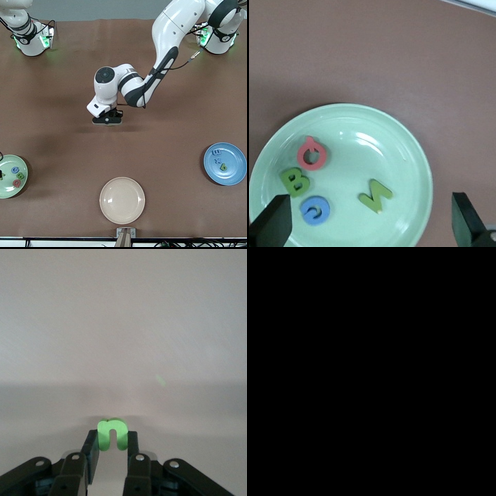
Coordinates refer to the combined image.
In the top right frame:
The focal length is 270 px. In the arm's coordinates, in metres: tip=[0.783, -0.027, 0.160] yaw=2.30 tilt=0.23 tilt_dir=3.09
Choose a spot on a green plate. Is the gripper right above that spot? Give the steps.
Green plate: pixel (405, 154)
Where the gripper would land: (357, 156)
Offset right in the picture ≈ 0.055 m
Offset up in the picture ≈ 0.002 m
Picture right, in the arm's axes = (cos(yaw), sin(yaw)) = (cos(2.30), sin(2.30)) = (-0.666, 0.746)
Picture up, in the arm's axes = (-sin(yaw), cos(yaw)) = (-0.746, -0.666)
Move = offset right · picture right + offset up · picture up = 0.055 · (-0.666, 0.746) + 0.002 · (-0.746, -0.666) = (-0.038, 0.040) m
Goal = tip + move = (0.783, -0.027) + (-0.038, 0.040) = (0.745, 0.013) m
Length of the move = √((-0.038)² + 0.040²) = 0.055 m
Lined up (within 0.02 m)? 0.055 ≥ 0.02, so no
